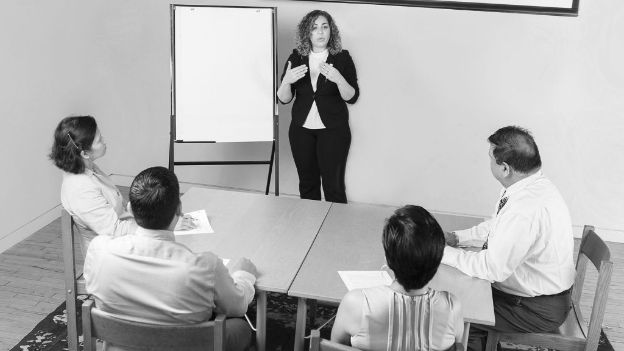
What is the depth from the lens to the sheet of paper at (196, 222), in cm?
298.2
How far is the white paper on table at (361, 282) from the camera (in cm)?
252.3
